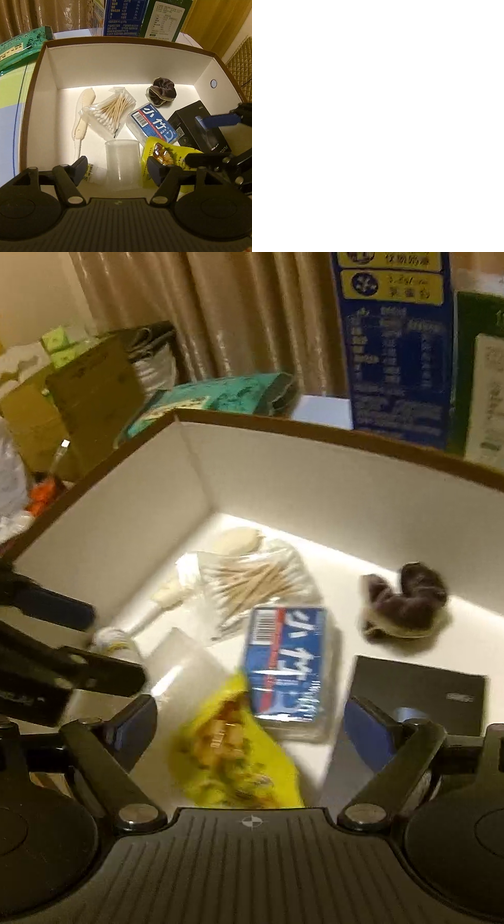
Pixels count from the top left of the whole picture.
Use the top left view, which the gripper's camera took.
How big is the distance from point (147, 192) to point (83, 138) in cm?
13.3

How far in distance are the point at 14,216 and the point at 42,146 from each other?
0.118 metres

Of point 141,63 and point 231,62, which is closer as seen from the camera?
point 141,63

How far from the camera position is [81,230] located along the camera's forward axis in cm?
4.1

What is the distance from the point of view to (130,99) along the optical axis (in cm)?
25.4

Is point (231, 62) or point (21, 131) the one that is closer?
point (21, 131)

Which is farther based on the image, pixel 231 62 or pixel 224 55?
pixel 224 55

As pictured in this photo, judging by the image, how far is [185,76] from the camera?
0.296 metres

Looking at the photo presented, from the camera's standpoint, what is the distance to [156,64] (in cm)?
25.0

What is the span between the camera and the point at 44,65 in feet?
0.544

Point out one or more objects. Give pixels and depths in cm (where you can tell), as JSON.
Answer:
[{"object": "black box", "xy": [193, 126], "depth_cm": 22.7}, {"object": "dark scrunchie", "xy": [161, 90], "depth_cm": 25.6}, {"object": "yellow snack bag", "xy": [165, 155], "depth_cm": 19.9}, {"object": "quilted chair", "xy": [249, 64]}, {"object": "blue packet", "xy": [154, 123], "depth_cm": 22.8}, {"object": "green packet", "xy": [16, 50], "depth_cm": 23.2}]

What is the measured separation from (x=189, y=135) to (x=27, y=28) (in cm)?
122.8

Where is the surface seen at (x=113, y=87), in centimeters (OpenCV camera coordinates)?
(-2.3, -6.8, 25.4)

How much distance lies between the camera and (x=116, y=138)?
0.783 ft

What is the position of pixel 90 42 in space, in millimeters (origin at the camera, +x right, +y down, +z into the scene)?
(-52, -123, 184)

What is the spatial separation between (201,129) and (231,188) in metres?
0.184

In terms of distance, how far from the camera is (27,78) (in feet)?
0.839

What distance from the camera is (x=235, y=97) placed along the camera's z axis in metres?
0.216
